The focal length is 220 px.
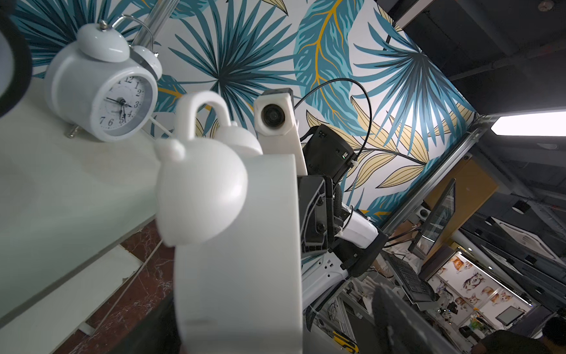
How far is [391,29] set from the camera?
2.236ft

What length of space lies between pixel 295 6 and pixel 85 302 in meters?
0.815

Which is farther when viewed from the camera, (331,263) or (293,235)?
(331,263)

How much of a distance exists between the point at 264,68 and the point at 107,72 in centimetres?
58.7

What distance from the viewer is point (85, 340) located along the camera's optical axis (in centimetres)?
37.4

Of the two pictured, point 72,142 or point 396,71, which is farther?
point 396,71

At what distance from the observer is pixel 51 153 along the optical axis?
0.576 feet

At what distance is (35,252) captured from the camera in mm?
120

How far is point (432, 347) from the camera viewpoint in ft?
0.207

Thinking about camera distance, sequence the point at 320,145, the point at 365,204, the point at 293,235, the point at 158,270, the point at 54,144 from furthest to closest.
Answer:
the point at 365,204, the point at 158,270, the point at 320,145, the point at 54,144, the point at 293,235

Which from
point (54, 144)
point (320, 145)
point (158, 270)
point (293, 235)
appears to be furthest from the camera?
point (158, 270)

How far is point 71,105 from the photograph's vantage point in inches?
7.34

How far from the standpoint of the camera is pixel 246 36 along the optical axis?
69.3 cm

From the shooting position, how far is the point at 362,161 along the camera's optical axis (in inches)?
30.32

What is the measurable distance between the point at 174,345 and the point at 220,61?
0.770m

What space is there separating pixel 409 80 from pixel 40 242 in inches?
34.39

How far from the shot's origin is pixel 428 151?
768mm

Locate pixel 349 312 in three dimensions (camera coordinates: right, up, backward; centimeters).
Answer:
(35.2, -67.1, -117.8)

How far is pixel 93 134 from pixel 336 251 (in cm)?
50.8

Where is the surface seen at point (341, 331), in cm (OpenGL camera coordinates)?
(25.5, -62.8, -96.9)

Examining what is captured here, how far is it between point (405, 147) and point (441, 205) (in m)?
0.205

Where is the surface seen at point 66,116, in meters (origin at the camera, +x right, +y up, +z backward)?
(-0.200, 0.053, -0.196)

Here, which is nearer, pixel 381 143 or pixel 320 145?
pixel 320 145
